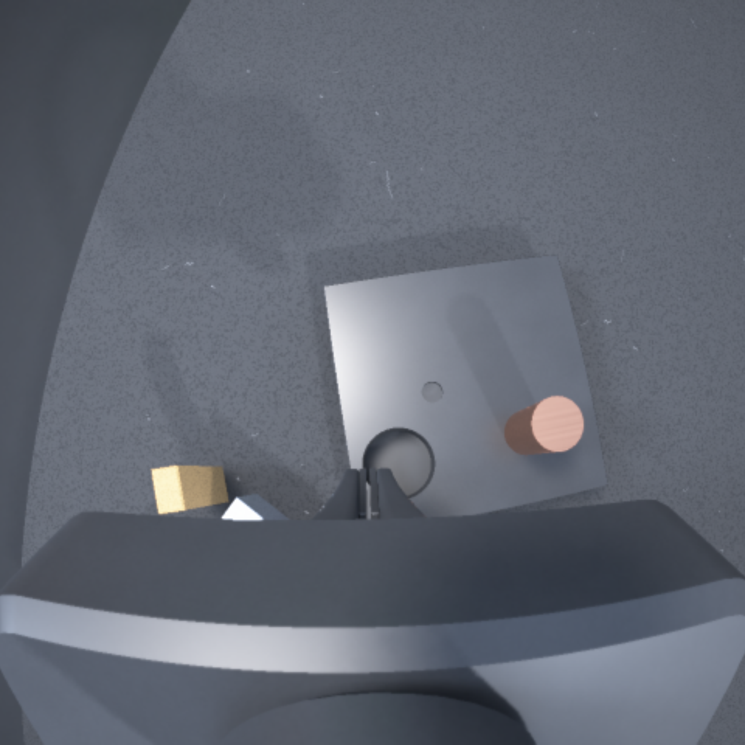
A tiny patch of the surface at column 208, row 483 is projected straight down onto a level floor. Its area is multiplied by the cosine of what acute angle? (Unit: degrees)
90
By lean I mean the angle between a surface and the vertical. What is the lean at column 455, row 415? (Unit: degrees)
90
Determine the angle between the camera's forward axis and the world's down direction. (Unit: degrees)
11
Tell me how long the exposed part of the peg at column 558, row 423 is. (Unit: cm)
4.6
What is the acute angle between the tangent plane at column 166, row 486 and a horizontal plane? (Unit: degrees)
0
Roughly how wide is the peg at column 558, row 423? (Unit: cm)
2.1
